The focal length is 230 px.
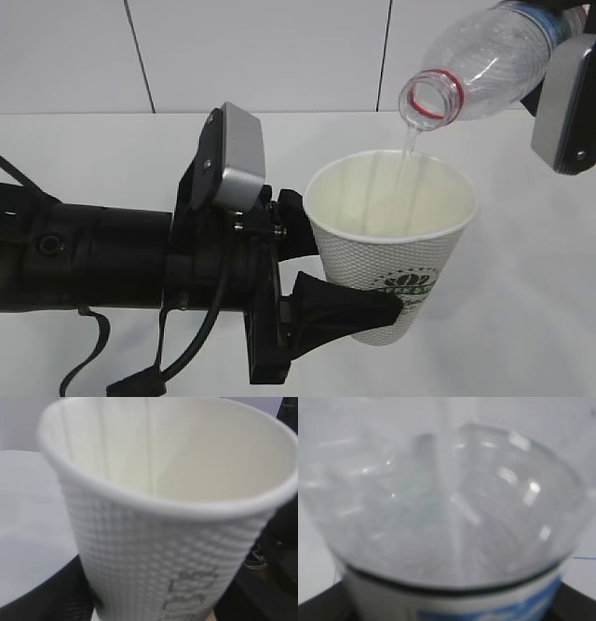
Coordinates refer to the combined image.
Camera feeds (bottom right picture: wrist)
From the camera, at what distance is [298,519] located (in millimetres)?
404
